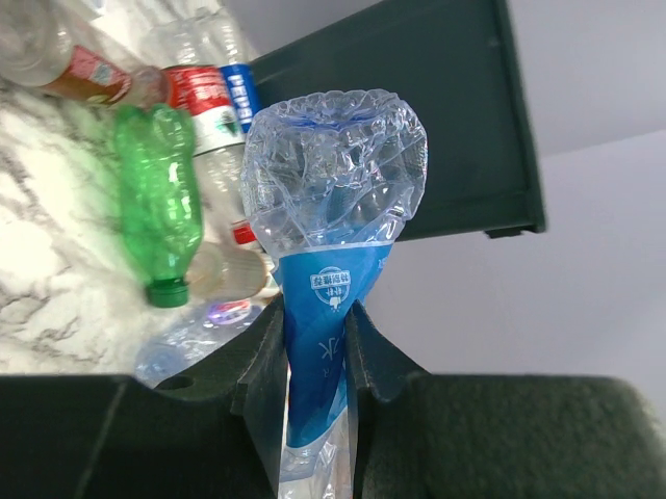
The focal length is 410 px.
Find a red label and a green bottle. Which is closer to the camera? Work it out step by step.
Red label: pixel (94, 80), depth ≈ 26.3 cm
Green bottle: pixel (160, 202), depth ≈ 30.7 cm
Depths: 26.3 < 30.7
Closer to the camera: red label
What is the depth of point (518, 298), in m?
0.871
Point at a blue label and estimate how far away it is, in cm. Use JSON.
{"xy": [239, 78], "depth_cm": 46.0}
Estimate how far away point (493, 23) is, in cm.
41.3
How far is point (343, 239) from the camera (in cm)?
13.2
